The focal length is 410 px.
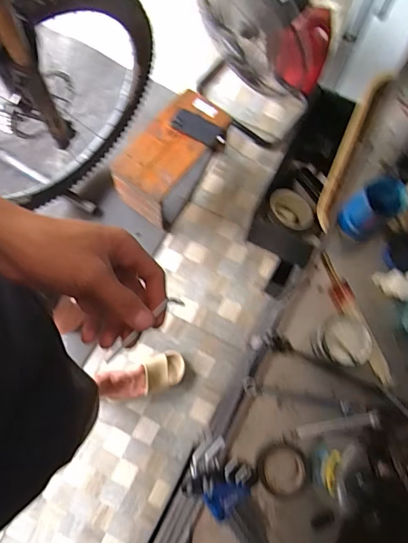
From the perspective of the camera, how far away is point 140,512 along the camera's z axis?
1.245 metres

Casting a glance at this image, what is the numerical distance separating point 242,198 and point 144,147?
0.404m

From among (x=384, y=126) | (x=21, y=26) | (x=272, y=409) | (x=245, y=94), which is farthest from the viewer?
(x=245, y=94)

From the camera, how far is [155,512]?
124.3cm

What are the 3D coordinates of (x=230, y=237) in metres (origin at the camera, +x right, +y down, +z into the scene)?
(0.100, -0.125, 1.521)

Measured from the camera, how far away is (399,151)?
1.887ft

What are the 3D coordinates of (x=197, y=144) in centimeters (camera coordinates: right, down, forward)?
(-2.1, -42.3, 135.6)

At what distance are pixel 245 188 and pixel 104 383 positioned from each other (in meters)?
0.891

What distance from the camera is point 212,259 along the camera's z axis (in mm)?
1489

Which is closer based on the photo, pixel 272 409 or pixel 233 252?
pixel 272 409

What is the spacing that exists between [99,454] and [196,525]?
967 millimetres

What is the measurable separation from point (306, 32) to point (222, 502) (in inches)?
58.15

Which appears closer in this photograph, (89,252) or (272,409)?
(89,252)

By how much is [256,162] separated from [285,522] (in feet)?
4.400

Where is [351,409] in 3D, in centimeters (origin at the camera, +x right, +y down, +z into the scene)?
(17.5, 16.3, 48.2)

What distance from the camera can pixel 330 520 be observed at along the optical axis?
455 mm

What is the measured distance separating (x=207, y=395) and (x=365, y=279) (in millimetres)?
900

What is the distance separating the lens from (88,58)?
1.720 meters

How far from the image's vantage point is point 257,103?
1.605m

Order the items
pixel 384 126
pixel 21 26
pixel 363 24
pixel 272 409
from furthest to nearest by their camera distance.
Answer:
pixel 363 24 → pixel 21 26 → pixel 384 126 → pixel 272 409

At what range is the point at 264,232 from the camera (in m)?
0.797

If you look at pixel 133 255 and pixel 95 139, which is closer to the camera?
pixel 133 255

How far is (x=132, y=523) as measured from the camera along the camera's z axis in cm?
124.0
